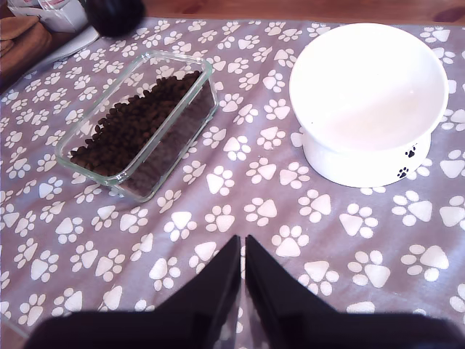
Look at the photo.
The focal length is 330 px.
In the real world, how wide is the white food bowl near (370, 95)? 125 millimetres.
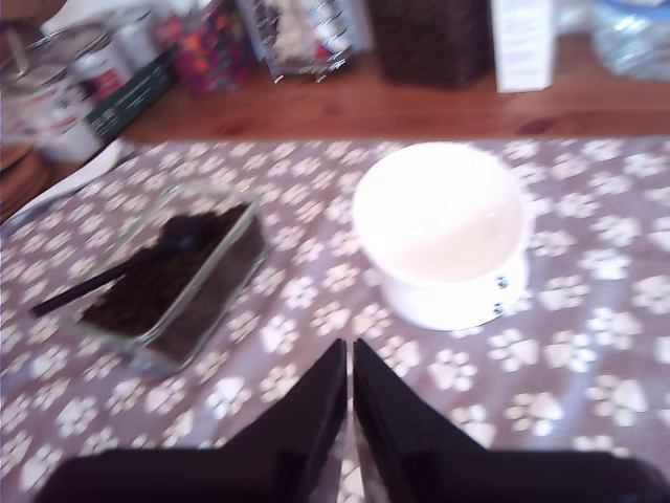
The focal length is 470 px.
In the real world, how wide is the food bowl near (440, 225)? 124 millimetres.
